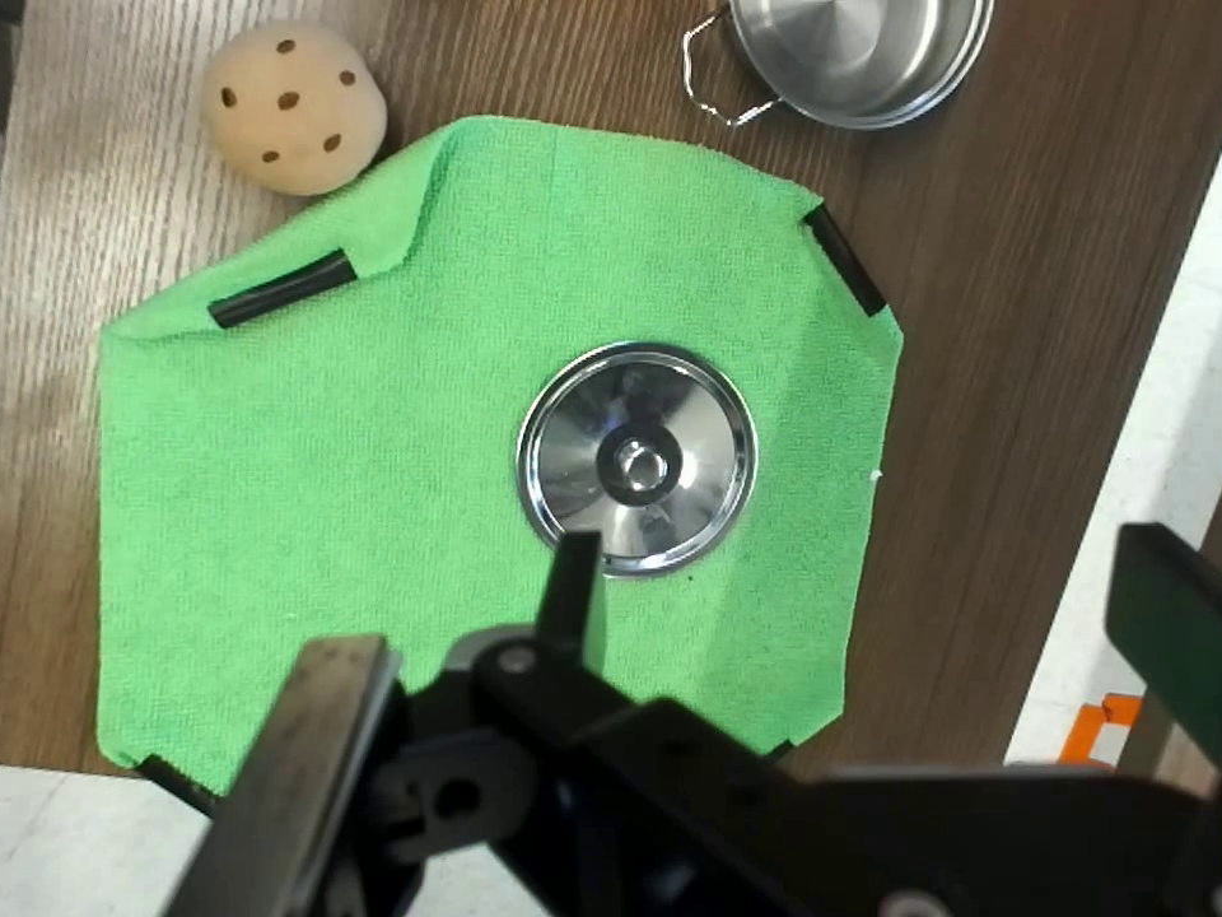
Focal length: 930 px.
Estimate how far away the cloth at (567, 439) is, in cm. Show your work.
Physical span ≈ 29.9 cm
Edges: (100, 477), (890, 413)
Apparent span = √((890 - 100)² + (477 - 413)²) = 793 px
Depth = focal length · physical span / apparent span = 930 · 29.9 / 793 = 35.1 cm
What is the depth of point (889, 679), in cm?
42.4
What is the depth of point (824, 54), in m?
0.347
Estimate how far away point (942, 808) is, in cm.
9.1
